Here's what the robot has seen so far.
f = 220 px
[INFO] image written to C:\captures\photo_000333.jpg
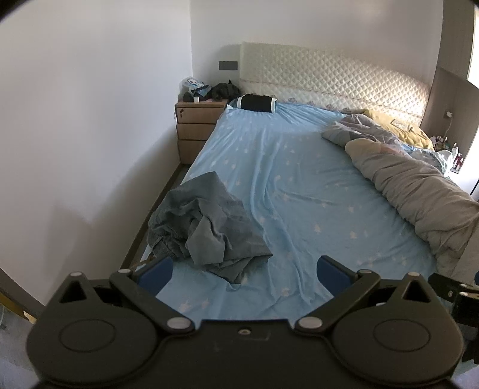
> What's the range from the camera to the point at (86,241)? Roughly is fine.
approx. 80 centimeters
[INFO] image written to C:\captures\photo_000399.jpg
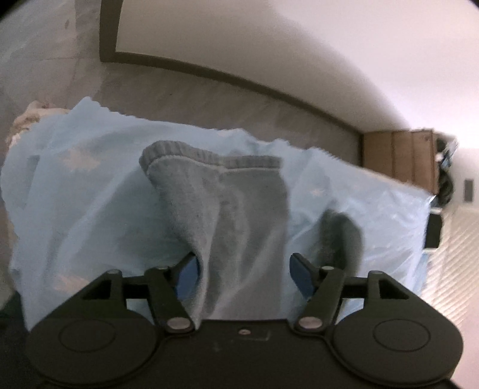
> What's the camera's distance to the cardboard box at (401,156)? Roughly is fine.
approx. 112 centimeters
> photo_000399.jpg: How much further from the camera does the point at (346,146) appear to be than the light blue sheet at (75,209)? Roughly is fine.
approx. 112 centimeters
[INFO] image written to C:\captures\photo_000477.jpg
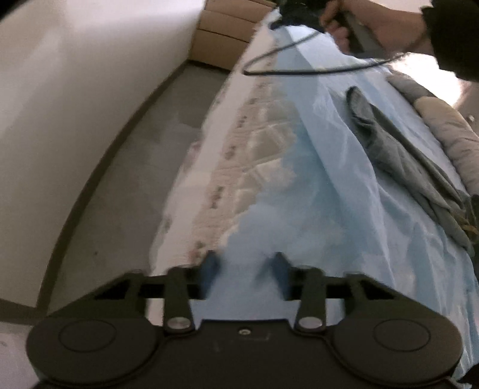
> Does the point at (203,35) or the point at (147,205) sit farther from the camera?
the point at (203,35)
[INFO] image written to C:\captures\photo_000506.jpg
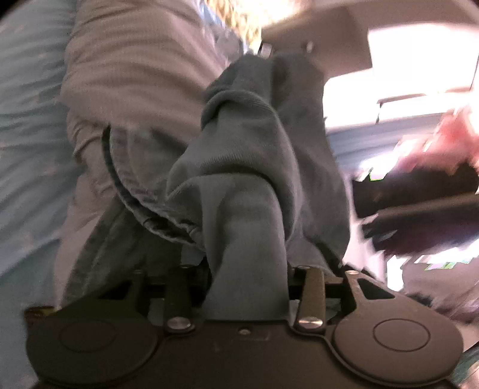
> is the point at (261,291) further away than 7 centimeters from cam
yes
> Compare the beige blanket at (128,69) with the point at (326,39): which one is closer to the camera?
the beige blanket at (128,69)
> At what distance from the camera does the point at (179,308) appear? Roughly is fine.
approx. 7 centimeters
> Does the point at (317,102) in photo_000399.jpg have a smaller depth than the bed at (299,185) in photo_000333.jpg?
no
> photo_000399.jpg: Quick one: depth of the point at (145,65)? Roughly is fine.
approx. 66 centimeters
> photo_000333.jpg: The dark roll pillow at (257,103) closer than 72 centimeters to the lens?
no
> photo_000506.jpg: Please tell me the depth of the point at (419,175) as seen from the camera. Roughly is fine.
approx. 85 centimeters
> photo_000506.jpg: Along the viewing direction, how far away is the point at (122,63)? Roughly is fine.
approx. 19 centimeters
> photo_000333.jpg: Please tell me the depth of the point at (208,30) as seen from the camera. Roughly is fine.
approx. 133 centimeters
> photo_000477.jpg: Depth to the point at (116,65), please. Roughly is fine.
approx. 55 centimeters
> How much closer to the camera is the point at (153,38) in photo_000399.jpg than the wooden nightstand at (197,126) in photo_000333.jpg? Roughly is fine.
105 centimeters
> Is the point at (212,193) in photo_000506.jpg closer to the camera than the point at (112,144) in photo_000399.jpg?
yes
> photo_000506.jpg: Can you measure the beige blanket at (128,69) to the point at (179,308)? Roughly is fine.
approx. 25 centimeters
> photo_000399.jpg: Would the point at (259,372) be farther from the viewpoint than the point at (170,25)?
no
